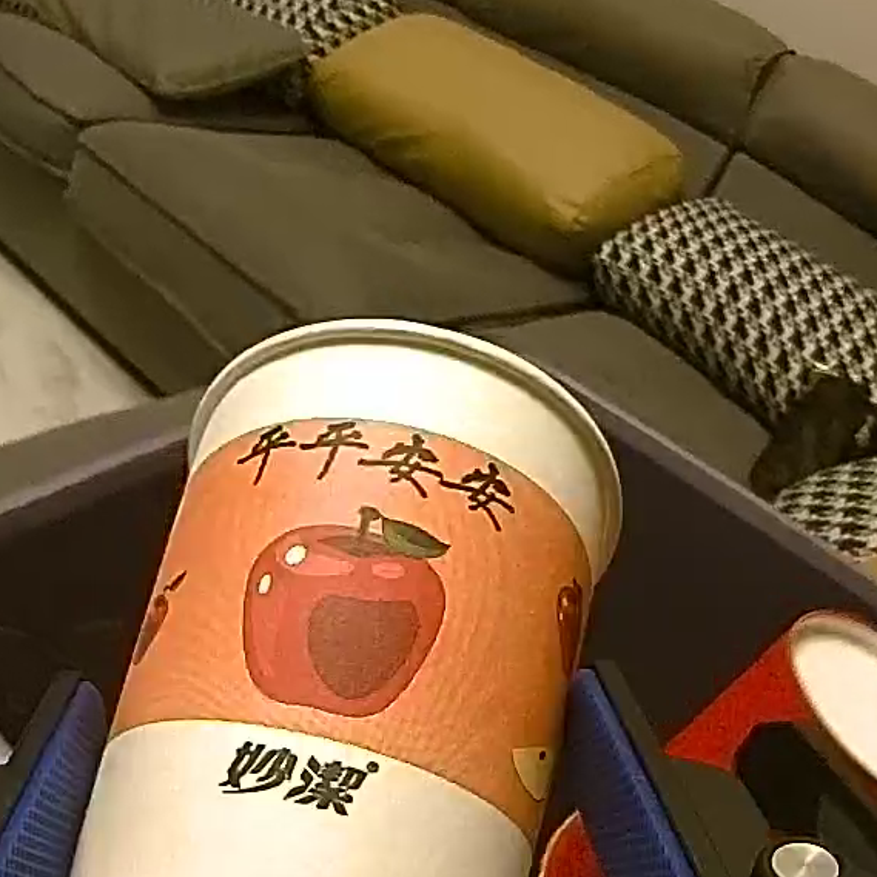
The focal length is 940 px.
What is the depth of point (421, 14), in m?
1.685
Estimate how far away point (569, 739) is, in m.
0.111
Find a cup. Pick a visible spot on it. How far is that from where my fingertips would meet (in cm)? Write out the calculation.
Where the fingertips would meet: at (335, 699), depth ≈ 13.1 cm
Cup: at (327, 769), depth ≈ 9.0 cm
Ahead = object depth − fingertip depth = 9.0 − 13.1 = -4.1 cm
Right of the fingertips ≈ -0.1 cm
Down from the fingertips ≈ -0.4 cm
Distance = √(ahead² + right² + down²) = √((-4.1)² + (-0.1)² + (-0.4)²) = 4.1 cm
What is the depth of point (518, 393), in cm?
12.2
